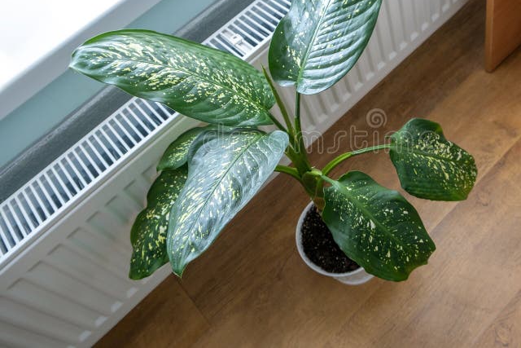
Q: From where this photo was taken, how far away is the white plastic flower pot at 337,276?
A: Roughly 1.47 meters.
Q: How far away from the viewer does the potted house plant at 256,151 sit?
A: Roughly 1.14 meters.
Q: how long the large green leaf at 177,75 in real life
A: Roughly 0.28 meters.
